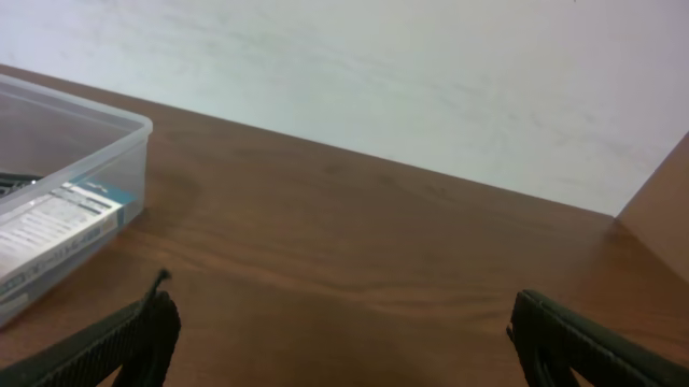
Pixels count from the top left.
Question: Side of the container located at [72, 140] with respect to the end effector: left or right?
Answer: Left

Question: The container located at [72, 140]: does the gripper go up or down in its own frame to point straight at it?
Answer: Down

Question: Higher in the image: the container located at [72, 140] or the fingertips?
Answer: The container located at [72, 140]

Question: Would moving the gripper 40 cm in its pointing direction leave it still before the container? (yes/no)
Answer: No

